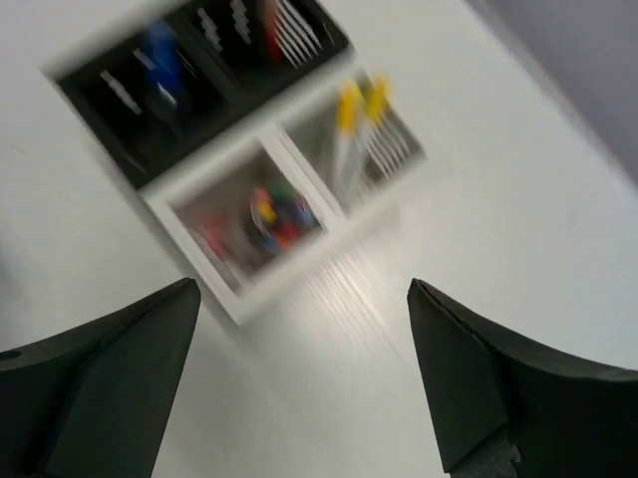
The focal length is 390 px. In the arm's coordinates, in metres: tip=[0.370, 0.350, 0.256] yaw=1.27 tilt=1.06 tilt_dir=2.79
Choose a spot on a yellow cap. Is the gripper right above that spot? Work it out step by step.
Yellow cap: at (377, 92)
Spot straight below the gripper: (290, 302)
Offset right in the image ~ 0.054 m
Offset up in the image ~ 0.142 m
Image right, in the arm's axes = (cos(yaw), sin(yaw)) = (cos(1.27), sin(1.27)) = (0.296, 0.955)
Image up, in the arm's axes = (-sin(yaw), cos(yaw)) = (-0.955, 0.296)
Move = offset right * image right + offset up * image up = 0.054 * (0.296, 0.955) + 0.142 * (-0.955, 0.296) = (-0.120, 0.094) m
Goal = tip + move = (0.370, 0.350) + (-0.120, 0.094) = (0.250, 0.444) m
Length of the move = sqrt((-0.120)**2 + 0.094**2) = 0.152 m
Lined up (within 0.02 m)? 0.152 >= 0.02, so no
